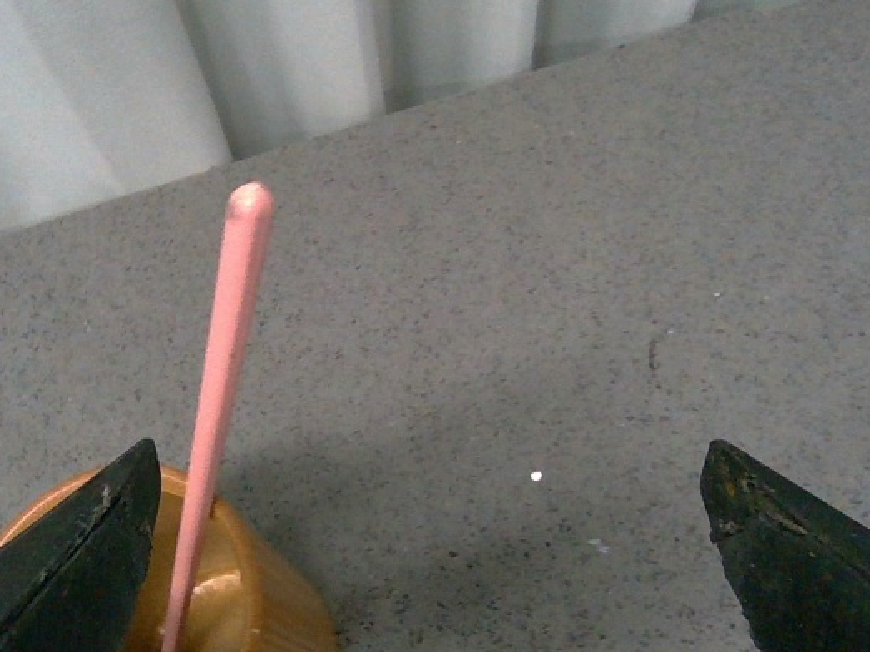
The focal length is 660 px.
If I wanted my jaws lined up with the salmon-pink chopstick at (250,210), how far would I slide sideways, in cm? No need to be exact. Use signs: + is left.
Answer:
+3
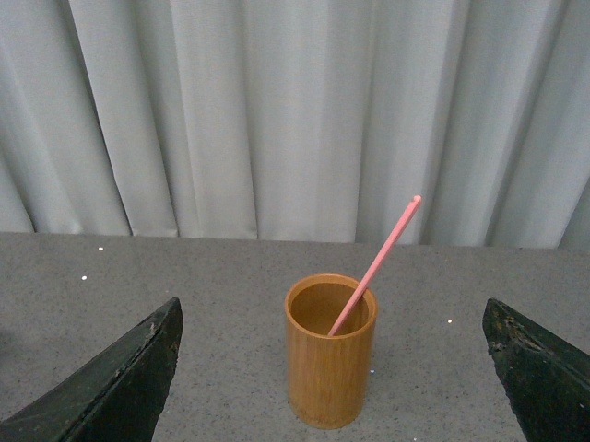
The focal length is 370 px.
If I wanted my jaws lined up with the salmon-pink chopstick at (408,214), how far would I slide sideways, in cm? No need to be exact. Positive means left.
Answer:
-9
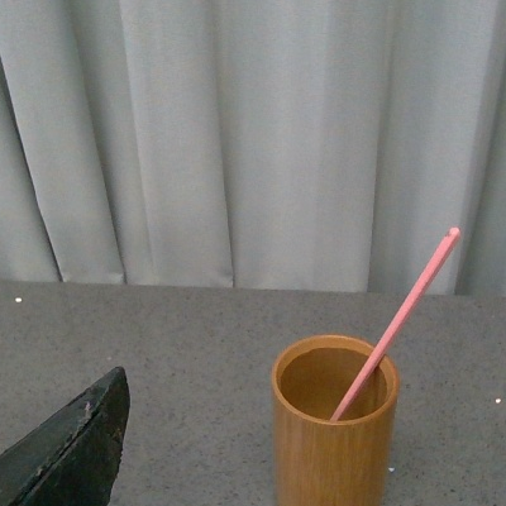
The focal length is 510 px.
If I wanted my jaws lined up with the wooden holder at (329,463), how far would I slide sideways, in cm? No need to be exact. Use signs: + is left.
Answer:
-2
